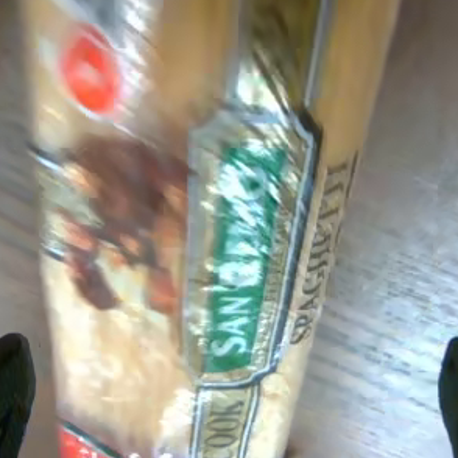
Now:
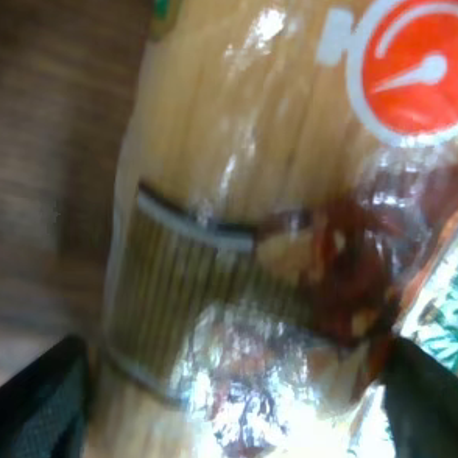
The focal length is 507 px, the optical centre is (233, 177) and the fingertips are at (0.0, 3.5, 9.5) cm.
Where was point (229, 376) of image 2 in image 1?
[72, 245]
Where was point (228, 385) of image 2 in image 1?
[75, 251]
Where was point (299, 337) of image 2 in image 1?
[101, 236]
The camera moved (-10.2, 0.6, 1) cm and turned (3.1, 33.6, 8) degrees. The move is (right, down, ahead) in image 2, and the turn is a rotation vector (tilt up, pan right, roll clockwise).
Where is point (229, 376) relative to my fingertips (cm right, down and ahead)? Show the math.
Same point in image 1: (72, 245)
Lens distortion: small
With the camera's turn undone = (72, 245) rotated by (-3.1, -33.6, -8) degrees = (-379, 379)
Shift in x = -379 - 229 = -608 px
Pixels from centre = -379 - 233 = -612 px
Depth = (focal length × move right - pixels from centre × move ahead) / shift = (507 × (-10.2) - (-612) × 1) / (-608) = (-5171.4 - (-612)) / (-608) = -4559.4 / (-608) = 7.5 cm
Right of the camera = (x - centre x) × depth / focal length = (229 - 233) × 7.5 / 507 = -0.1 cm
Down from the camera = (y - centre y) × depth / focal length = (376 - 177) × 7.5 / 507 = 2.9 cm
Offset = (right, down, depth) - fingertips = (-0.1, 2.9, 7.5) - (0.0, 3.5, 9.5) = (-0.1, -0.6, -2.0) cm
Is that point where the fingertips would close? maybe
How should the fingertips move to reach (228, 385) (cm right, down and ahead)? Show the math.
Same point in image 1: (75, 251)
Lens distortion: small
With the camera's turn undone = (75, 251) rotated by (-3.1, -33.6, -8) degrees = (-371, 386)
Shift in x = -371 - 228 = -599 px
Pixels from centre = -371 - 233 = -604 px
Depth = (focal length × move right - pixels from centre × move ahead) / shift = (507 × (-10.2) - (-604) × 1) / (-599) = (-5171.4 - (-604)) / (-599) = -4567.4 / (-599) = 7.6 cm
Right of the camera = (x - centre x) × depth / focal length = (228 - 233) × 7.6 / 507 = -0.1 cm
Down from the camera = (y - centre y) × depth / focal length = (385 - 177) × 7.6 / 507 = 3.1 cm
Offset = (right, down, depth) - fingertips = (-0.1, 3.1, 7.6) - (0.0, 3.5, 9.5) = (-0.1, -0.4, -1.9) cm
Is that point where the fingertips would close? maybe
